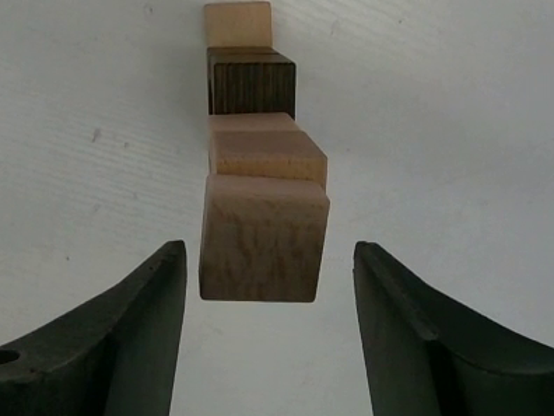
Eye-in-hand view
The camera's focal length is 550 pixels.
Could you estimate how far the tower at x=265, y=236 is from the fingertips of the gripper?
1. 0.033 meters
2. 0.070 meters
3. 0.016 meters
3
